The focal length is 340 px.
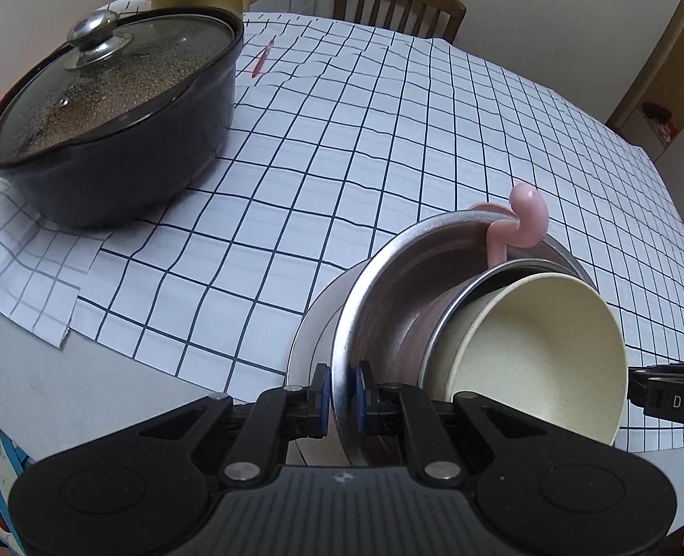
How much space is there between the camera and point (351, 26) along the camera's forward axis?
511 mm

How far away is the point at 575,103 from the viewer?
3.358ft

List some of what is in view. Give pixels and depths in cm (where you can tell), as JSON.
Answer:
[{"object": "cream bowl", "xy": [543, 349], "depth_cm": 16.1}, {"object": "checked tablecloth", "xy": [392, 120], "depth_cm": 37.6}, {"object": "wooden chair", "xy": [402, 7], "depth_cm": 89.4}, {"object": "curled handle", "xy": [524, 217], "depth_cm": 14.3}, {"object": "steel bowl", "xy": [383, 281], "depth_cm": 15.8}, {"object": "glass lid", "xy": [112, 113]}]

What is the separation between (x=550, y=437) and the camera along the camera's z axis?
62 mm

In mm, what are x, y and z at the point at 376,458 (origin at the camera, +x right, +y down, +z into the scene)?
(14, 76, 130)

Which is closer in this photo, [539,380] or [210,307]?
[539,380]

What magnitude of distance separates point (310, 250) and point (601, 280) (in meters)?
0.329

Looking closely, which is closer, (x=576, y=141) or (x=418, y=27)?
(x=576, y=141)

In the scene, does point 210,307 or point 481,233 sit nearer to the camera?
point 481,233

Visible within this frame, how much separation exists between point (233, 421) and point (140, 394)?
0.557ft

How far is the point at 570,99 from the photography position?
3.340ft

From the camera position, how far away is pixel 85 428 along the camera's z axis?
18.1 centimetres

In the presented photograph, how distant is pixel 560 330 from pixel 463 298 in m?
0.075

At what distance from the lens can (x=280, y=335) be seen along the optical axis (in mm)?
237

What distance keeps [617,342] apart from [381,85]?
0.420 metres

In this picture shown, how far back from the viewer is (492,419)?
83 mm

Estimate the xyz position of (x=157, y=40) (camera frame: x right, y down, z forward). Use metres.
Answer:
(-0.162, -0.211, 0.214)

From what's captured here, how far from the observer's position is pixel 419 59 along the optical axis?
18.93 inches
